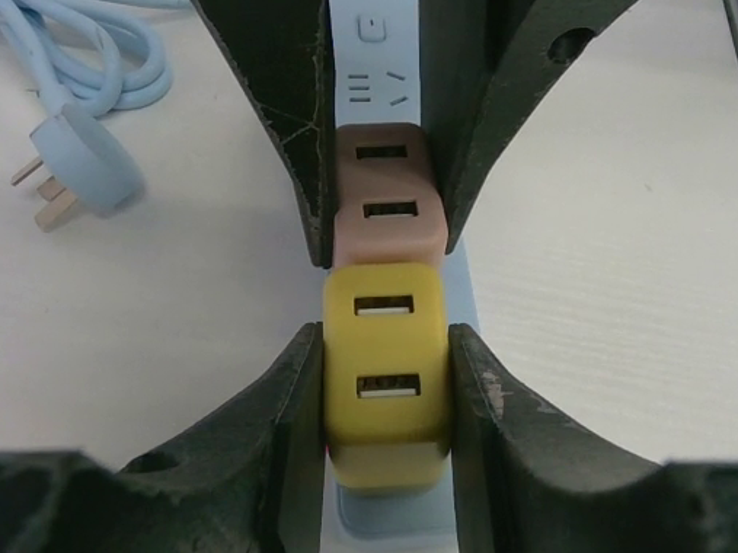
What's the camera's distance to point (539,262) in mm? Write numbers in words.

Two hundred twenty-eight millimetres.

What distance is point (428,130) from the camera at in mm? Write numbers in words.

One hundred fifty-two millimetres.

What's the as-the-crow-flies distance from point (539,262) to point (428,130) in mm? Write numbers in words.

Ninety-five millimetres.

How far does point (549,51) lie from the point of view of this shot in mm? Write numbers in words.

One hundred eight millimetres.

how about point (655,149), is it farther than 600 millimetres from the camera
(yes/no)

No.

